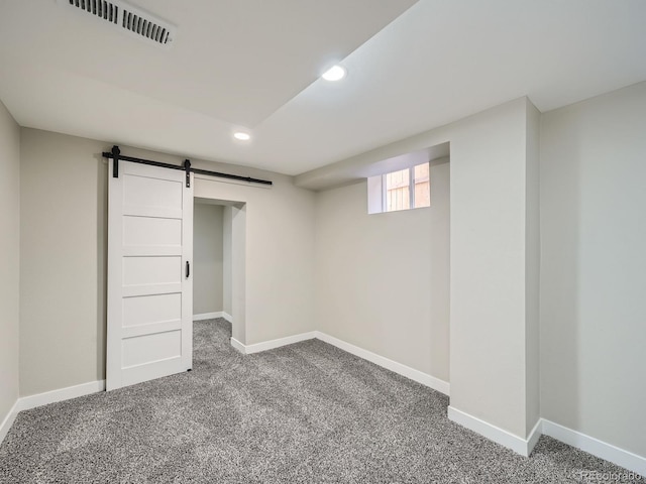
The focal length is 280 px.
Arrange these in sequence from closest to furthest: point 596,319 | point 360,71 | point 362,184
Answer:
point 360,71 < point 596,319 < point 362,184

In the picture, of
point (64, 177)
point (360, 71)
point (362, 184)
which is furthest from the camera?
point (362, 184)

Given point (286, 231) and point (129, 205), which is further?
point (286, 231)

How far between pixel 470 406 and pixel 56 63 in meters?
3.31

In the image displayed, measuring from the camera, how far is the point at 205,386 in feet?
9.14

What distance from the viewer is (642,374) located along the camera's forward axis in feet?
5.70

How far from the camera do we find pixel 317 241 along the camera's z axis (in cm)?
431

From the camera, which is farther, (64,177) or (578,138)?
(64,177)

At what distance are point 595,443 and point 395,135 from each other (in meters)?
2.64

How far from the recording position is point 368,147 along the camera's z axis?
9.45 ft

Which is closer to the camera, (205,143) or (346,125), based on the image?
(346,125)

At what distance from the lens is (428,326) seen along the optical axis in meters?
2.86

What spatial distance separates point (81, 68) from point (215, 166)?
78.9 inches

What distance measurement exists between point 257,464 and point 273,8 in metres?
2.39

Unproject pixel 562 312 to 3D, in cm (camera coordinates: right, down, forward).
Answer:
(171, 50, 203)

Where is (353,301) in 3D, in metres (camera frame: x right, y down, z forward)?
(0.40, 0.79, 3.71)

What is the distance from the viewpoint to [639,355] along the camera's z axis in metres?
1.75

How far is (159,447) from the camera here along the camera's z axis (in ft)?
6.34

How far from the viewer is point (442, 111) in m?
2.09

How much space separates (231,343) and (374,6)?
3982 mm

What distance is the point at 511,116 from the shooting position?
1943 mm

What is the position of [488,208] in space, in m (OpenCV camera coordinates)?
(1.19, -0.24, 2.05)

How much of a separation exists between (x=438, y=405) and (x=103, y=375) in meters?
3.13
